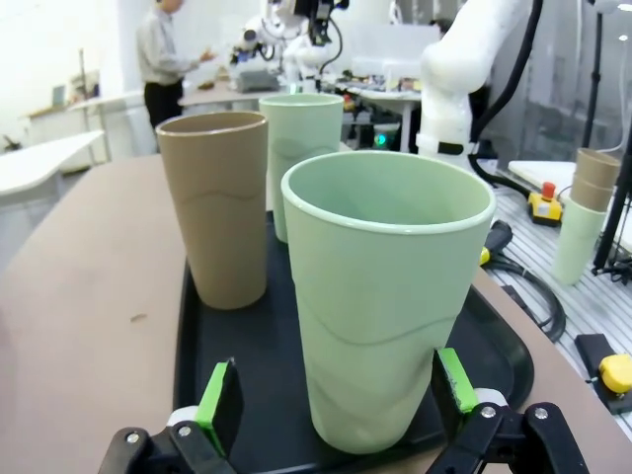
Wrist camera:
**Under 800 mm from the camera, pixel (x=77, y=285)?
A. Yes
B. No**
A. Yes

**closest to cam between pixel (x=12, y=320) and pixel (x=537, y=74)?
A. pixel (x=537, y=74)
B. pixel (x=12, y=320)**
B. pixel (x=12, y=320)

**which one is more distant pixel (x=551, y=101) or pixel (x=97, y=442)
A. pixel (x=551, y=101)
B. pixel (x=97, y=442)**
A. pixel (x=551, y=101)

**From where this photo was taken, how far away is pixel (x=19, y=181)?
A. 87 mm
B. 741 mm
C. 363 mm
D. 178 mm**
B. 741 mm

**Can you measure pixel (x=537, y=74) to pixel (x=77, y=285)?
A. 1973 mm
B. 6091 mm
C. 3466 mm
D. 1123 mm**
C. 3466 mm

